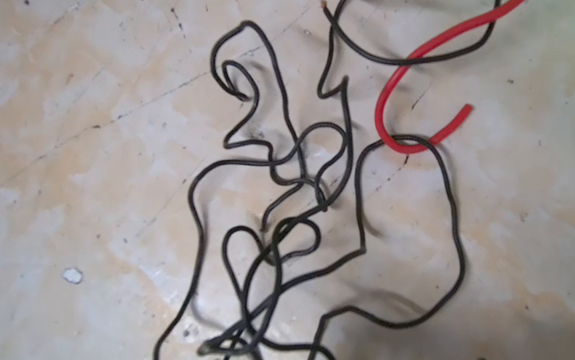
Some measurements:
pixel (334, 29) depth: 140 mm.
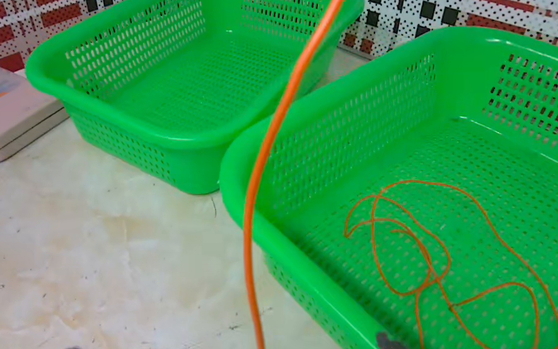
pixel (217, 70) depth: 583 mm.
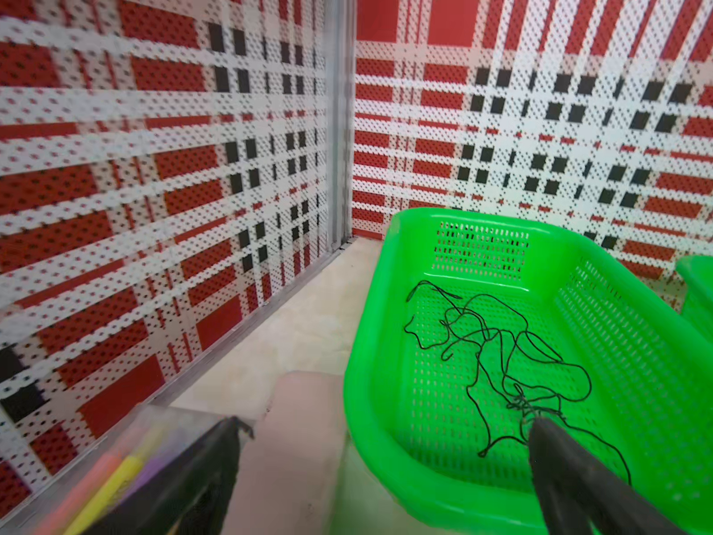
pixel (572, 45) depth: 375 mm.
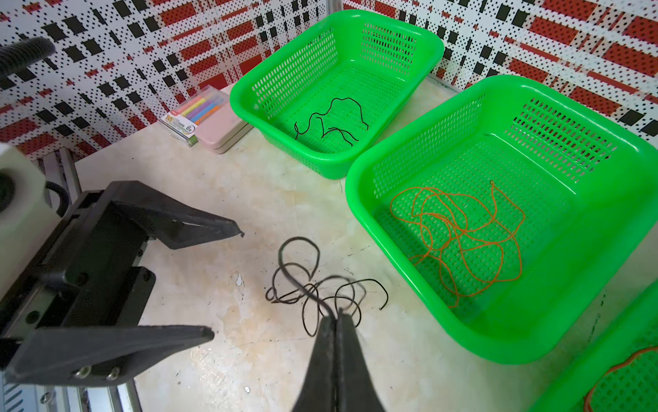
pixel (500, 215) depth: 370 mm.
